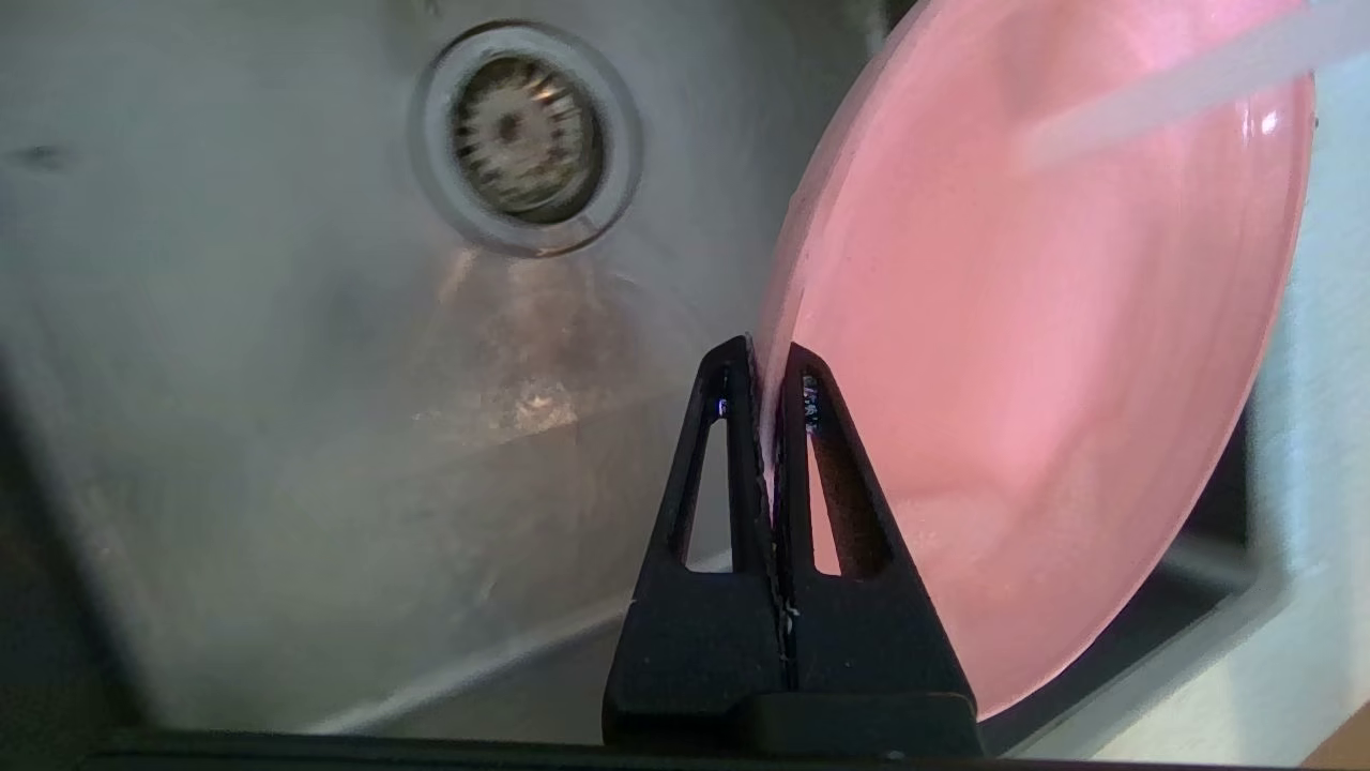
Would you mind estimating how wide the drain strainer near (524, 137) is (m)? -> around 0.083 m
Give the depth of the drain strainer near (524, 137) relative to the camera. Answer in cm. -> around 36.4 cm
